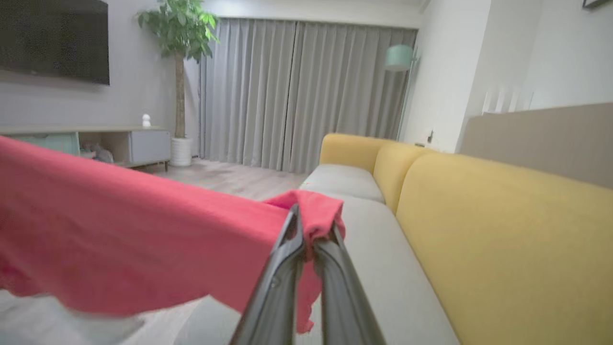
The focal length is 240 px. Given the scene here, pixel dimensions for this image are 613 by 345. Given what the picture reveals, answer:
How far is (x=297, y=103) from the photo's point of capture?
11.076 feet

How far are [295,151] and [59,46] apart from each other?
2.587m

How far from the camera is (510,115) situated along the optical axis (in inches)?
38.42

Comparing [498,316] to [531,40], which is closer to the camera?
[498,316]

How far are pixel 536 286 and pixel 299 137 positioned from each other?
10.841 feet

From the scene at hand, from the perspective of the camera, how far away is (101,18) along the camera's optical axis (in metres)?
1.969

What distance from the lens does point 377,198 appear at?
4.842 feet

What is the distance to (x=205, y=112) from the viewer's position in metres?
3.606

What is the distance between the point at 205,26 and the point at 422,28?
2.556 meters

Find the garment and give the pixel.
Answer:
(120, 230)

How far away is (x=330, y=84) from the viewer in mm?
3247

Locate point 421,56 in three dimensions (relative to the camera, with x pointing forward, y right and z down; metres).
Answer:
(2.568, 1.269, -1.495)

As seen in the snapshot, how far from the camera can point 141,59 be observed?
2503 mm

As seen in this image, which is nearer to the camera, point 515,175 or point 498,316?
point 498,316

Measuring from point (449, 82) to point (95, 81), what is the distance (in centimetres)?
291.5

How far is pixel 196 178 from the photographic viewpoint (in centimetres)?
263.5

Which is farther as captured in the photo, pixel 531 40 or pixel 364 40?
pixel 364 40

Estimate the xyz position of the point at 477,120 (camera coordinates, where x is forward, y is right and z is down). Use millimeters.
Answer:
(1239, 913, -377)
